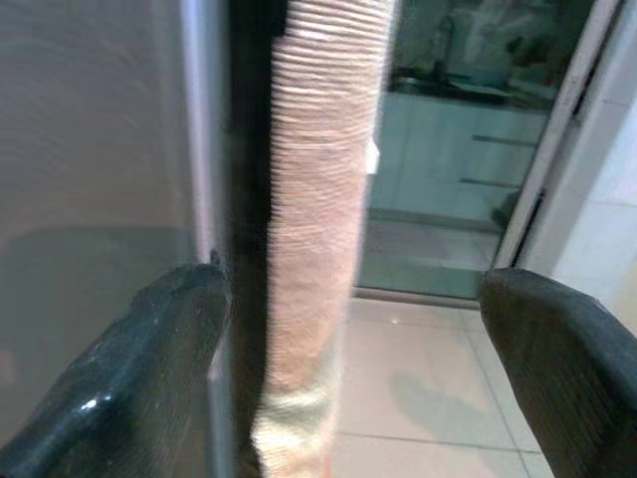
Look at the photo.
Tell me which of the surface at (x=119, y=152) and the surface at (x=313, y=392) sits nearer to the lens.
(A) the surface at (x=119, y=152)
(B) the surface at (x=313, y=392)
Answer: (A) the surface at (x=119, y=152)
Compute the norm of the vector from the surface at (x=313, y=392) to the surface at (x=94, y=282).
(A) 7.6 cm
(B) 5.1 cm
Answer: (A) 7.6 cm
Which lies at the greater depth: the surface at (x=94, y=282) or the surface at (x=591, y=364)?
(A) the surface at (x=591, y=364)
(B) the surface at (x=94, y=282)
Answer: (B) the surface at (x=94, y=282)
Which lies at a shorter distance from the camera: the surface at (x=612, y=133) or the surface at (x=195, y=92)?
(A) the surface at (x=612, y=133)
(B) the surface at (x=195, y=92)
Answer: (B) the surface at (x=195, y=92)
What's the straight distance from the surface at (x=195, y=92) over to the surface at (x=81, y=258)?
(A) 37.1 cm
(B) 5.4 cm
(C) 10.3 cm
(D) 19.5 cm
Answer: (B) 5.4 cm
In this picture, how far from the camera is the surface at (x=81, y=258)?
(A) 20.4 cm
(B) 10.3 cm
Answer: (B) 10.3 cm
